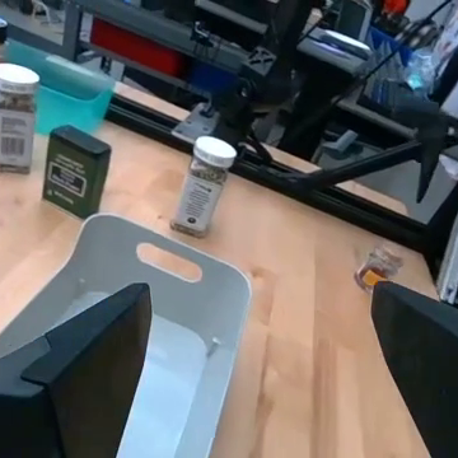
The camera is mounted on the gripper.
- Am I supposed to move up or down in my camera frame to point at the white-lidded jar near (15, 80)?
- Direction: up.
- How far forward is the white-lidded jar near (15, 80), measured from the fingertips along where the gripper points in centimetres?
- Estimated 33.4 cm.
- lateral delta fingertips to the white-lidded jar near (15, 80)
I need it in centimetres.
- For the white-lidded jar near (15, 80): 21.1 cm left.
